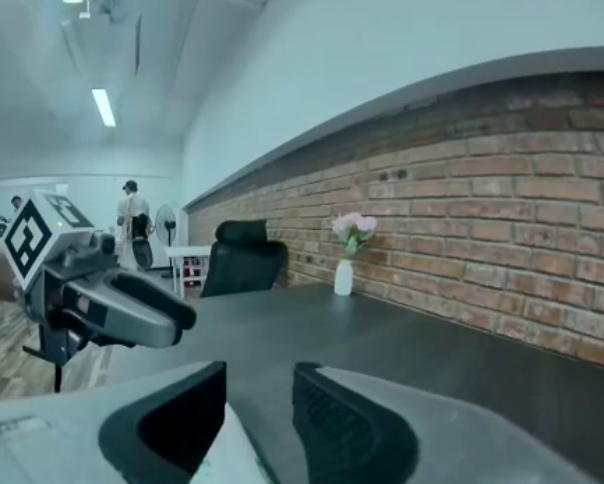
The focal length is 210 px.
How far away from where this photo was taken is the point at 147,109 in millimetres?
2815

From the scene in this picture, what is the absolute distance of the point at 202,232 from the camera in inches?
120.70

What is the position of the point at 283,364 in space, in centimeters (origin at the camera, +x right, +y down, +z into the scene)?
(-2.6, 21.9, 34.0)

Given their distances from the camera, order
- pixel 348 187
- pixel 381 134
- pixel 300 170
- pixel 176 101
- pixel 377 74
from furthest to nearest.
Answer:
pixel 176 101, pixel 300 170, pixel 348 187, pixel 381 134, pixel 377 74

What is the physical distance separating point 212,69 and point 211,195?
178.0cm

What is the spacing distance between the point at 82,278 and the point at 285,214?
1193 mm

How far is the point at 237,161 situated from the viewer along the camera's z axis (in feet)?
5.015

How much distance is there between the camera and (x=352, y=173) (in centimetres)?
89.1

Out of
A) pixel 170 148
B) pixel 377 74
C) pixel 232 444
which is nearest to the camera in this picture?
pixel 232 444

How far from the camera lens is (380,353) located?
0.401 m

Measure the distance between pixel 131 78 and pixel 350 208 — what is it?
11.694 ft

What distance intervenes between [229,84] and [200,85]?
1.382m

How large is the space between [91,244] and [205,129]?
112.21 inches

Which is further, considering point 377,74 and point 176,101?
point 176,101

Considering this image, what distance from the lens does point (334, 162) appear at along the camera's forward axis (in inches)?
38.19

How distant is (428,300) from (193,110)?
4257 mm

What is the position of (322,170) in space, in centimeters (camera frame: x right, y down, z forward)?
(10.9, -35.1, 102.9)

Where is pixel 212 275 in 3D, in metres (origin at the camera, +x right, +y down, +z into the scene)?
(-0.572, 0.216, 1.253)

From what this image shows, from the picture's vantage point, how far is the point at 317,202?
106.5cm

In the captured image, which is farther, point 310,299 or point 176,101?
point 176,101

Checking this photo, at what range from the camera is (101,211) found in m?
3.000

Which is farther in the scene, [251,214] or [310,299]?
[251,214]

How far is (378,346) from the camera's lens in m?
0.429
